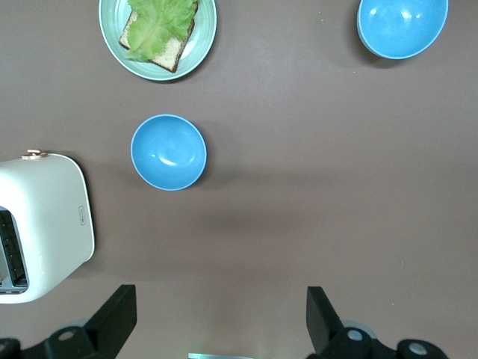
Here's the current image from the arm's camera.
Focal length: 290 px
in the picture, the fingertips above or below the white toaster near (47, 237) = below
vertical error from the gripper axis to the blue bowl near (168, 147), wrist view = up by 9.4 cm
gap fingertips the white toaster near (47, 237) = 42.1 cm
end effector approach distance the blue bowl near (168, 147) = 40.0 cm
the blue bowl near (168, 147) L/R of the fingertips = left
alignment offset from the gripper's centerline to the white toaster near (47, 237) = left by 30.0 cm, down by 5.1 cm
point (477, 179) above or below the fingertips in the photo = above
